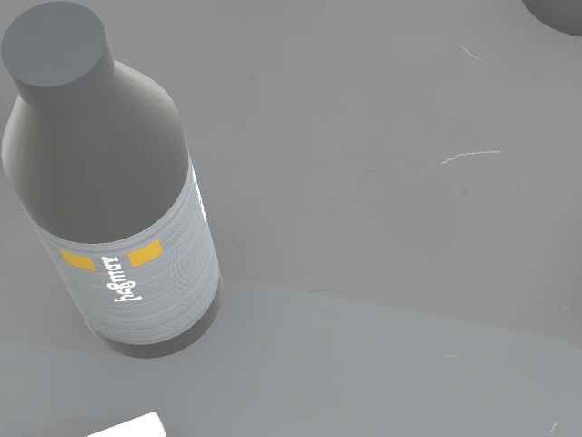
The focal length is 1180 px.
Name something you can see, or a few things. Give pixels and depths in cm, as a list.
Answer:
- bottle (108, 184): 36.4 cm

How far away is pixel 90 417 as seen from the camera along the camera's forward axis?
1.526ft

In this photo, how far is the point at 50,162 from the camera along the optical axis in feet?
1.179

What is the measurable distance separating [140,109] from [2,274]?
0.162 metres

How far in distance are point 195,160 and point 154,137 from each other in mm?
148

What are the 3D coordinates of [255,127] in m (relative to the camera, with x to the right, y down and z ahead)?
(-0.015, -0.040, 0.523)

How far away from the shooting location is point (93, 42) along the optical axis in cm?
33.8

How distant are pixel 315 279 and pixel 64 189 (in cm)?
15.0

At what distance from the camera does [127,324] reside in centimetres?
44.4

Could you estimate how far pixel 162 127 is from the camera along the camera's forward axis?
0.373m

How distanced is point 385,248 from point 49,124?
183mm

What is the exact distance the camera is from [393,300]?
0.480 meters

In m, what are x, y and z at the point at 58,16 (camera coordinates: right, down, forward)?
(-0.067, -0.058, 0.343)

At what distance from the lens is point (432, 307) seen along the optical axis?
0.478 meters

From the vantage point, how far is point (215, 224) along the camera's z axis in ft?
1.646
